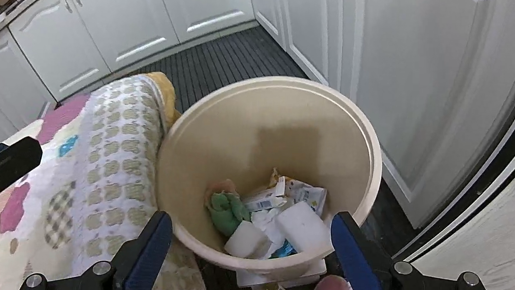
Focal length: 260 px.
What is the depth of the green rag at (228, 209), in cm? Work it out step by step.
Physical size ≈ 5.9 cm
Edge pixels: (212, 221), (241, 201)
Size in pixels = sqrt((241 - 212)^2 + (221 - 201)^2) = 35 px
Depth = focal length * physical size / size in pixels = 260 * 5.9 / 35 = 43.8 cm
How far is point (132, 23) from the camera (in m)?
1.183
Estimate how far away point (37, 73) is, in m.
1.144
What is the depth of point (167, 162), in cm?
30.6
